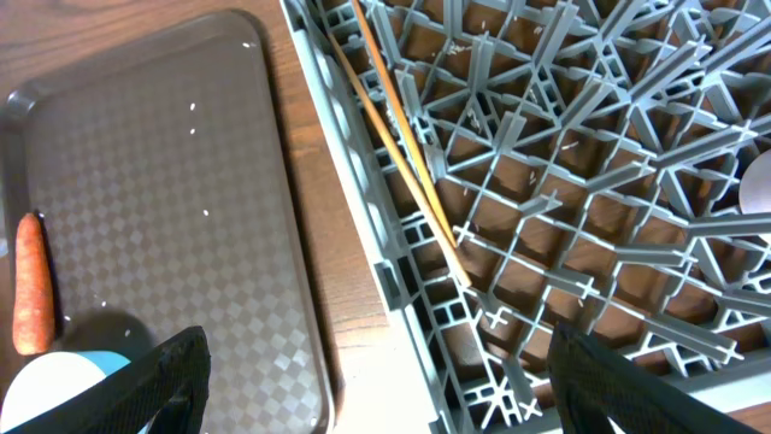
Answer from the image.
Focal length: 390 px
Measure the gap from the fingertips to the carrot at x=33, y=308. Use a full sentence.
Right now, the carrot at x=33, y=308 is 42.5cm from the gripper tips.

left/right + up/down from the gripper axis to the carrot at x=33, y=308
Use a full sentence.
It's 32.8cm to the left and 15.9cm down in the gripper's frame.

